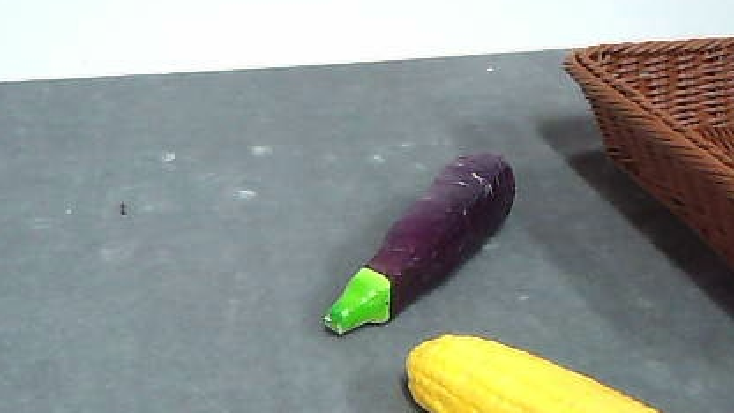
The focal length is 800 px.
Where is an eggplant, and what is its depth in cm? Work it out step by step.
Pixel: (464, 207)
Endpoints: (394, 222), (447, 275)
Size in the image = √((447 - 394)² + (275 - 222)²) = 75 px
Actual size ≈ 3.6 cm
Distance from the camera = focal length · actual size / size in the image = 800 · 3.6 / 75 = 38.4 cm
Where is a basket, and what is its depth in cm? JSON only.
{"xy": [724, 127], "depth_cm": 54.3}
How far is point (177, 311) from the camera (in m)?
0.389
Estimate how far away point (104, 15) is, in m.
0.688
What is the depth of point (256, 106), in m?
0.635
